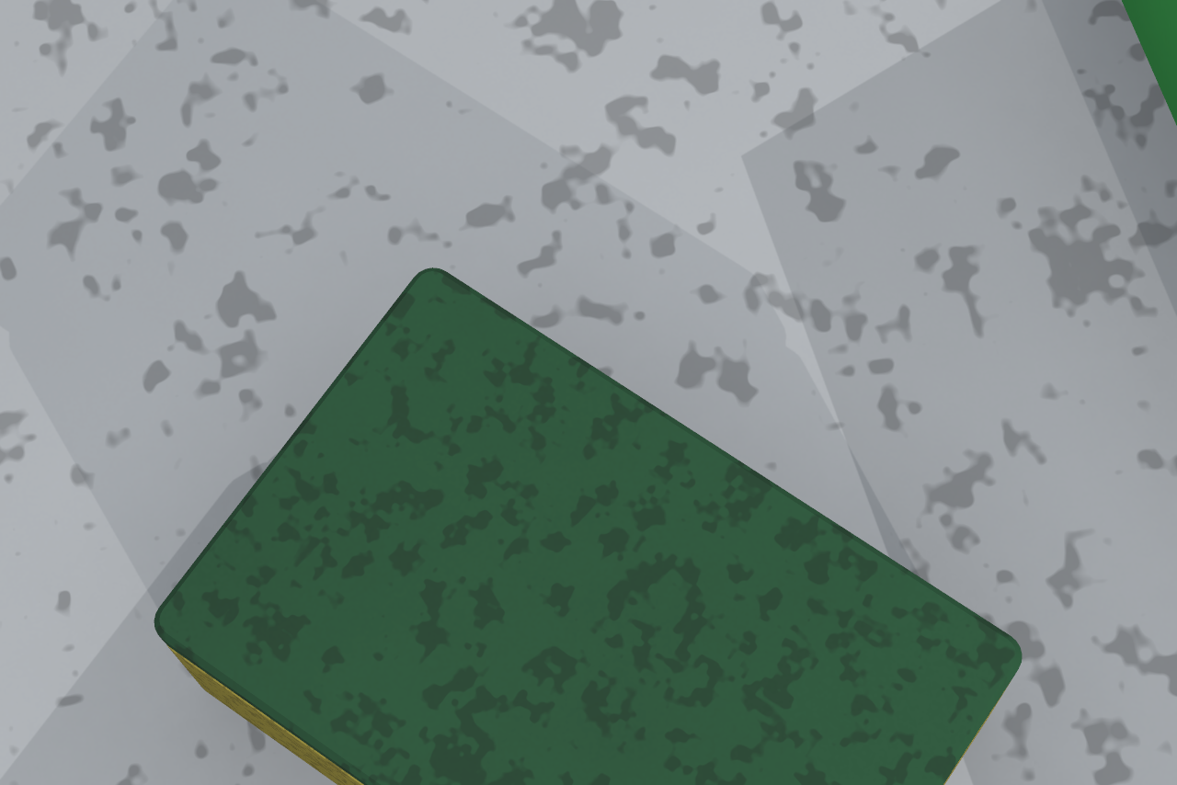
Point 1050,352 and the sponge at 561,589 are 10.3 centimeters apart.
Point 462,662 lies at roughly 35.2 centimeters from the camera.
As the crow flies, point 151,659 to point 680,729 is 9.6 centimeters.
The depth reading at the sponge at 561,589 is 35.5 centimeters.
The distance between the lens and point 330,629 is 35.4 centimeters.
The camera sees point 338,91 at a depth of 42.6 centimeters.
